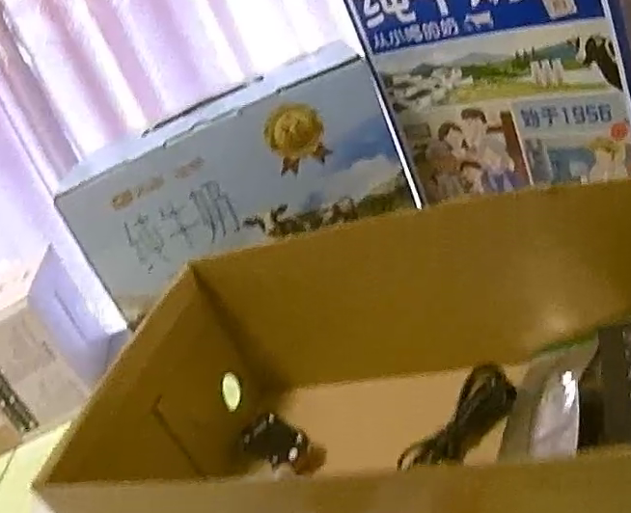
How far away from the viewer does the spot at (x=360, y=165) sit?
23.2 inches.

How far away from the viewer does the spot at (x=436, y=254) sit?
17.7 inches.

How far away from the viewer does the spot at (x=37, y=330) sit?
24.5 inches.

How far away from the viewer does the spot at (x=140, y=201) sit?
22.9 inches.

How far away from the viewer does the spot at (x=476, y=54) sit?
22.0 inches.

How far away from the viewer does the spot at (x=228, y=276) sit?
20.0 inches.

